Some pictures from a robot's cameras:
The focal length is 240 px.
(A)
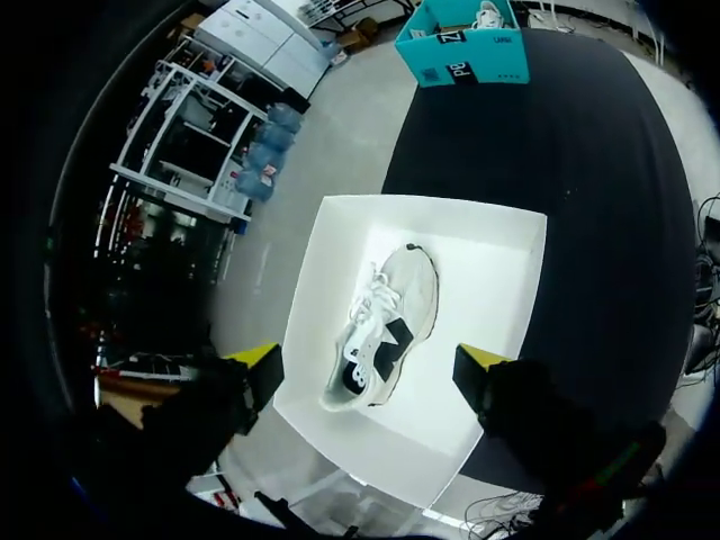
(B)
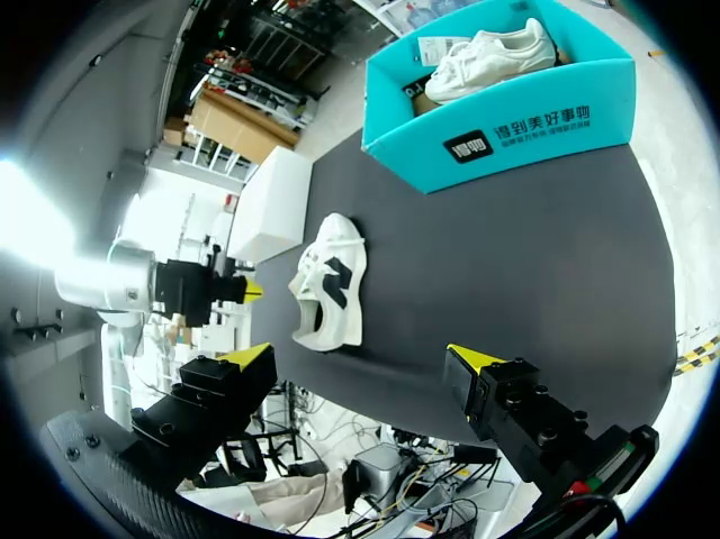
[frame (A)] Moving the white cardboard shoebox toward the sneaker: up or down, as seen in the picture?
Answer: up
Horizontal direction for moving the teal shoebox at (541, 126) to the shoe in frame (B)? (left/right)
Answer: left
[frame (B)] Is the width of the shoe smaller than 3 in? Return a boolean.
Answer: false
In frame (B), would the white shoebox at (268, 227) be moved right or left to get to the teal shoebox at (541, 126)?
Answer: right
